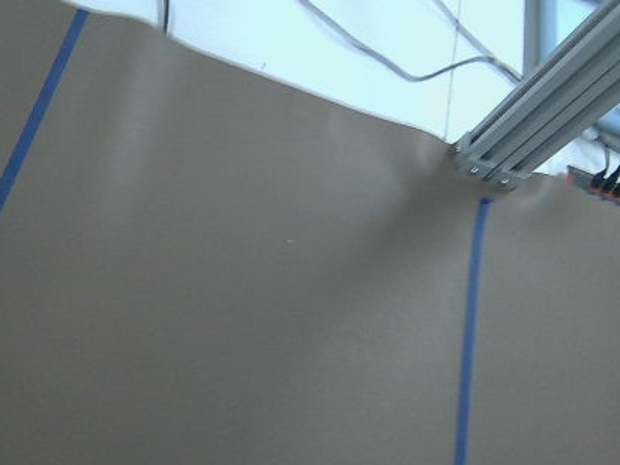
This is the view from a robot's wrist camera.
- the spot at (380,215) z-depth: 61 cm
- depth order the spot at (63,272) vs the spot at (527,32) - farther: The spot at (527,32)
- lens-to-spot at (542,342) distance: 61 cm
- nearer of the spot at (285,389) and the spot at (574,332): The spot at (285,389)
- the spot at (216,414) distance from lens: 50 cm
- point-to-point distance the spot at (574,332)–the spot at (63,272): 43 cm
